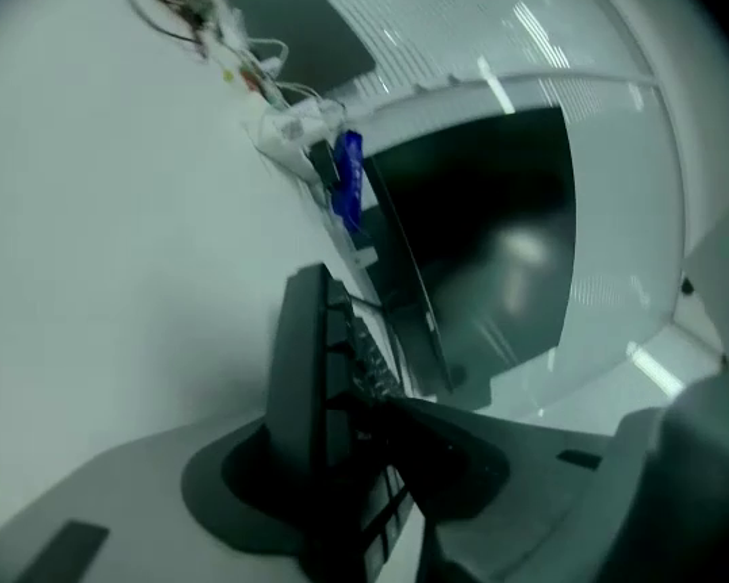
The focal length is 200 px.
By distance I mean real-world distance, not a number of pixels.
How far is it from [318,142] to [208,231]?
29.9 centimetres

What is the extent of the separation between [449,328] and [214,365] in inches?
15.65

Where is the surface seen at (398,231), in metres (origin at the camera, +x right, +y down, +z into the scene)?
(0.050, -0.087, 0.294)

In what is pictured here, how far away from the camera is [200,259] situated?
0.097 meters

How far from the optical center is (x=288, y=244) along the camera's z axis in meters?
0.203

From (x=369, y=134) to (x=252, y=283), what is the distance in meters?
0.490

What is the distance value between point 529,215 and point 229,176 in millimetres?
417

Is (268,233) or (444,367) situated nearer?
(268,233)

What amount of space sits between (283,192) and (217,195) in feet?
0.418

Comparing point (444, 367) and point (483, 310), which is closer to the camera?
point (483, 310)

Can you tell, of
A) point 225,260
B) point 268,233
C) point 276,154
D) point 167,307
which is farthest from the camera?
point 276,154

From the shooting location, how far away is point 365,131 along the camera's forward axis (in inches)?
16.90

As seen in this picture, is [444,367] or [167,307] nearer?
[167,307]

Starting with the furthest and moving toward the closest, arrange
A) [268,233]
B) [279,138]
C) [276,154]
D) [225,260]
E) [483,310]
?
[483,310], [276,154], [279,138], [268,233], [225,260]

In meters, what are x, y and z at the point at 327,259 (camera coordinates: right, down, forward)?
(-0.055, -0.049, 0.303)

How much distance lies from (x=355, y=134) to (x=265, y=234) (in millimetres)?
290

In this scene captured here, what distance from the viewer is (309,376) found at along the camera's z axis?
0.234 feet

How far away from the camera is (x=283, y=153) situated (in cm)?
22.8

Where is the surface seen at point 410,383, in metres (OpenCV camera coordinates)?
(0.135, 0.263, 0.550)

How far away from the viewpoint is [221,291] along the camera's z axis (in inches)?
4.12

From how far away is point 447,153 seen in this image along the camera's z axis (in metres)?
0.244

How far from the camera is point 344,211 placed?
0.385m

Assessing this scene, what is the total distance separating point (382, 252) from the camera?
1.568 ft
